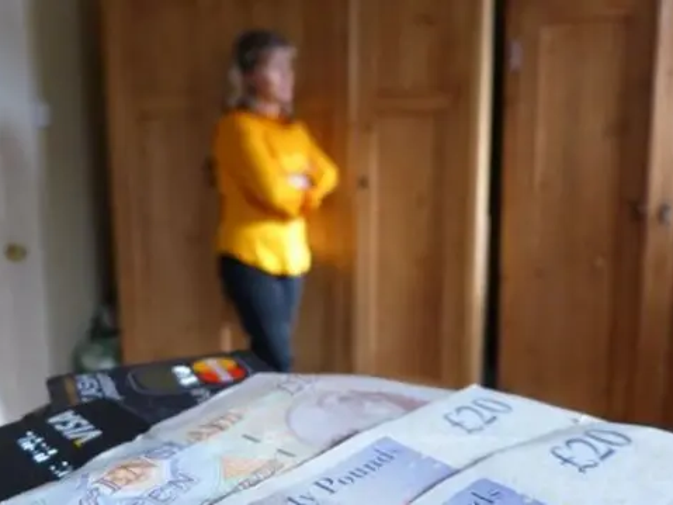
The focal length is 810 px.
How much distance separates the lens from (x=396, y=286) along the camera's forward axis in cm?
253

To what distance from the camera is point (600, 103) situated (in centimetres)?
231

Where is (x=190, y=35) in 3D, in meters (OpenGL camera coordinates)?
(-0.47, 0.69, -2.61)

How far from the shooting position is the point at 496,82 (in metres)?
2.48

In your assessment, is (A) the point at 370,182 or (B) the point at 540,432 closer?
(B) the point at 540,432

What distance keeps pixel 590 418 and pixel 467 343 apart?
5.57 feet

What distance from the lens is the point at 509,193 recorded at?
2.43 metres

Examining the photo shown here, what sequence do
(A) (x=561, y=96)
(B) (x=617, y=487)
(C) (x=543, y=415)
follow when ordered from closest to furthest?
(B) (x=617, y=487), (C) (x=543, y=415), (A) (x=561, y=96)

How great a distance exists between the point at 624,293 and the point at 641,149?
42cm

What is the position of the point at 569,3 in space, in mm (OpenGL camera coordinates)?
(661, 705, -2295)

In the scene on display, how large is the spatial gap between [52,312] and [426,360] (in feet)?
4.18

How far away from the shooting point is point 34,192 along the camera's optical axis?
2653 mm

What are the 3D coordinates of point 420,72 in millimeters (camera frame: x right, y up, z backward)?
(248, 529, -2388)

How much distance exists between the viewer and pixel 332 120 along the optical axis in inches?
97.6

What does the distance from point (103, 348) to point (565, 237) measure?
5.43 ft

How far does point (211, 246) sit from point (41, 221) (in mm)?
557

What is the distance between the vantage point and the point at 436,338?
8.24ft

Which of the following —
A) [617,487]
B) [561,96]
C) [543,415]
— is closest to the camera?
[617,487]

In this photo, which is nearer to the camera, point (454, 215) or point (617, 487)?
point (617, 487)

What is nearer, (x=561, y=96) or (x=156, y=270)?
(x=561, y=96)

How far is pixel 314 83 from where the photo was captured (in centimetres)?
249

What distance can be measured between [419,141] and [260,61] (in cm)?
52

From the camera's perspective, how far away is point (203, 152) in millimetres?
2680
